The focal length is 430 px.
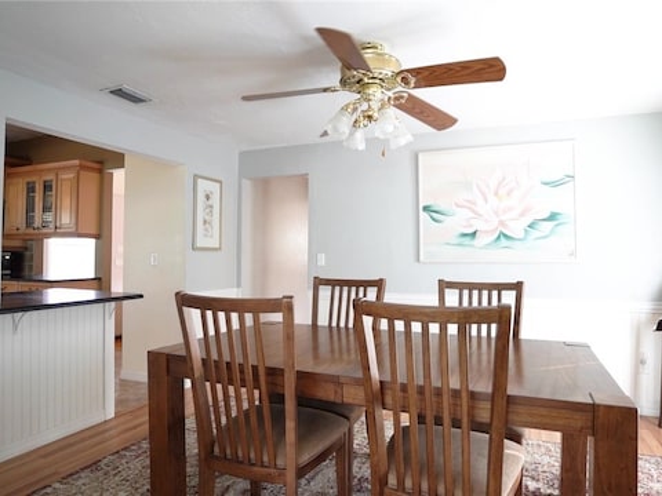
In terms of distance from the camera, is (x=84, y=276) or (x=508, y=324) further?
(x=84, y=276)

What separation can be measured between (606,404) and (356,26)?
1.77m

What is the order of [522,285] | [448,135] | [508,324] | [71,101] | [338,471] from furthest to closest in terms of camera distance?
[448,135] → [71,101] → [522,285] → [338,471] → [508,324]

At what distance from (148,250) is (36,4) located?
243 cm

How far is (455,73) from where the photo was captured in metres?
1.79

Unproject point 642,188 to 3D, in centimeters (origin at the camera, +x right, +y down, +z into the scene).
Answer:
(232, -45, 312)

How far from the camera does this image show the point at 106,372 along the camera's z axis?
3.08 meters

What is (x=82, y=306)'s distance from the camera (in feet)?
9.56

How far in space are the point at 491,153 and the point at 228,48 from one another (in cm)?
226

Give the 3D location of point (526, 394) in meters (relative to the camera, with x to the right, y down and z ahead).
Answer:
(0.58, 0.43, 1.24)

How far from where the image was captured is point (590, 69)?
240cm

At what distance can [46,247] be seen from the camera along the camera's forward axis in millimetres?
5226

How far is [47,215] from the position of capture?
4.98 m

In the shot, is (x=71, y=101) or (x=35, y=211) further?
(x=35, y=211)

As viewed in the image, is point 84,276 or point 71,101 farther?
point 84,276

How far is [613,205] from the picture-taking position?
3.18 metres

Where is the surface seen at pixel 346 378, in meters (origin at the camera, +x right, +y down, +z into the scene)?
(0.06, 0.44, 1.45)

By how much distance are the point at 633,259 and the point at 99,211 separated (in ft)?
17.7

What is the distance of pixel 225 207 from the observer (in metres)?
4.29

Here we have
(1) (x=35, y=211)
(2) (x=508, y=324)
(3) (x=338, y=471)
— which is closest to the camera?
(2) (x=508, y=324)

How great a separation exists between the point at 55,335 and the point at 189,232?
4.54ft

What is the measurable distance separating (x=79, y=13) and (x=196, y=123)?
5.35 feet

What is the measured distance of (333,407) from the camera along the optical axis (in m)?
1.92
